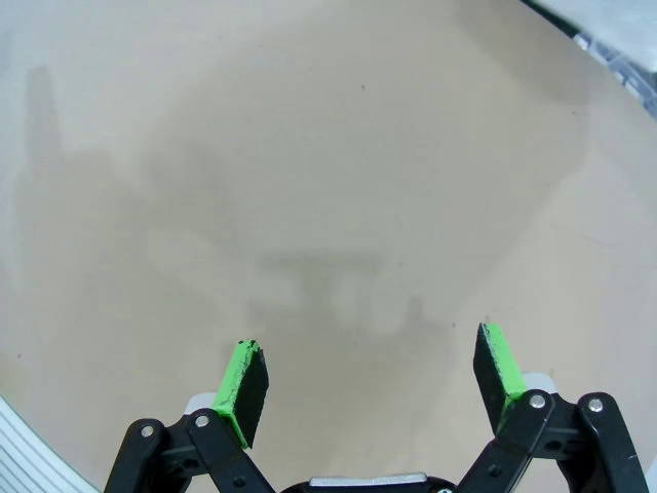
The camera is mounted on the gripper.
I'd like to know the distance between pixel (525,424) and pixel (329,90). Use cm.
Best guess: 26.1 centimeters.
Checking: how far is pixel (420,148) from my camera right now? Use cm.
Pixel (420,148) sits about 27.0 centimeters away.
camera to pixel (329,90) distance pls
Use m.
0.270 meters, roughly.
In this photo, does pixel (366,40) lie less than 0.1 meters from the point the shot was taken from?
no
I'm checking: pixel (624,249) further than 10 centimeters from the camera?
yes
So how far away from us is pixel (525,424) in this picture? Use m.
Around 0.076 meters.
